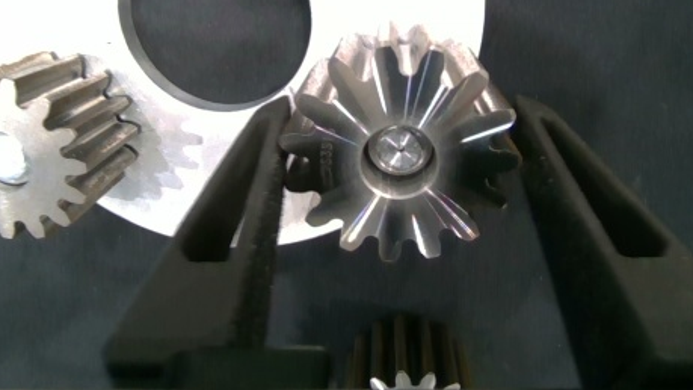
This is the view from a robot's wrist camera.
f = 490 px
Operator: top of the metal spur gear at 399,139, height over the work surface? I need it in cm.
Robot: 4.2
